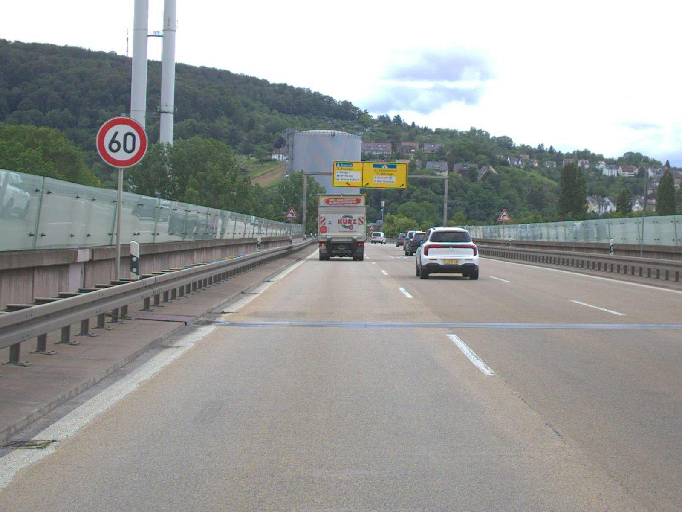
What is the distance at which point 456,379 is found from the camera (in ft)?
50.0

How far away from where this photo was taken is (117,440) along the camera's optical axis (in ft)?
35.0

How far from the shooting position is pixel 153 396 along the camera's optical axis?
13387mm

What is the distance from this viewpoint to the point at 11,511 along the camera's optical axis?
7.96m

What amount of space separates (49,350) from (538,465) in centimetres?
783

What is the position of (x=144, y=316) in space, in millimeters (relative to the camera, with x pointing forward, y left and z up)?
(23105, 3107, -944)

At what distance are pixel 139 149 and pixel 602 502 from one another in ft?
46.4

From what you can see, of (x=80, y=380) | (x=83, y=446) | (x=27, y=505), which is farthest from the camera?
(x=80, y=380)

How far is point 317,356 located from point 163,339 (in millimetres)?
2256

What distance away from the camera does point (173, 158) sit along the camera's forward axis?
2174cm

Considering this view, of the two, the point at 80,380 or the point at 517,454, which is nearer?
the point at 517,454

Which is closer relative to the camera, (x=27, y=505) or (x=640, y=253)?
(x=27, y=505)

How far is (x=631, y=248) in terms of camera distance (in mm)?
57316

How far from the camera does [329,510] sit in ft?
26.6

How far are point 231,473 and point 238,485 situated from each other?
0.47m

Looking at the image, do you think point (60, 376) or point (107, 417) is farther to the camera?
point (60, 376)

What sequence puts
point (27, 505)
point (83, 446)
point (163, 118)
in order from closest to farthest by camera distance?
point (27, 505) < point (83, 446) < point (163, 118)

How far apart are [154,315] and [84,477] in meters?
14.3

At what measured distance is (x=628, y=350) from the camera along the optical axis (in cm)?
1908

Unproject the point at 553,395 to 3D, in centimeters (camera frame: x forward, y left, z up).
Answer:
(1381, -201, -131)

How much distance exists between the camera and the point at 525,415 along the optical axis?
12.2 meters

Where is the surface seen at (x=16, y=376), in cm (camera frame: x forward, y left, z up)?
(1397, 309, -114)

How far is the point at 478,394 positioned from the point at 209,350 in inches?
210
